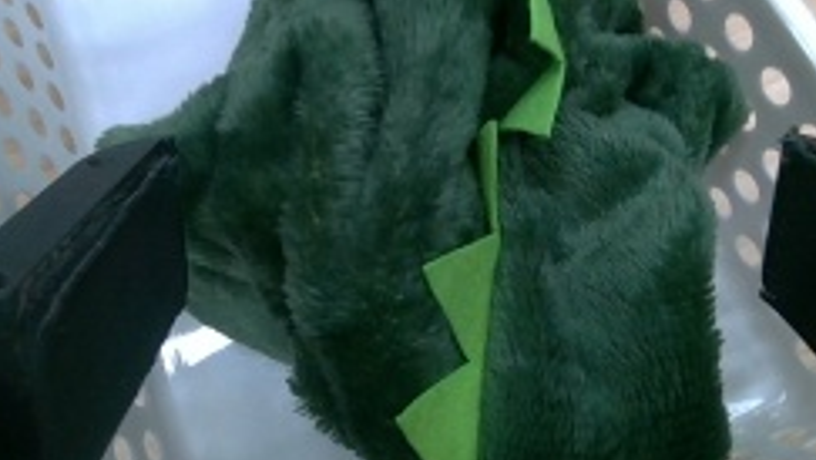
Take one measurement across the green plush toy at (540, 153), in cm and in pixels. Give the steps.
Real size ≈ 12.4 cm
Edges: (244, 341), (704, 50)
Apparent size = √((704 - 244)² + (341 - 50)²) = 544 px
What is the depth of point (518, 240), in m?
0.117
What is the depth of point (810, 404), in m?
0.180
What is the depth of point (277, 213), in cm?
11.9
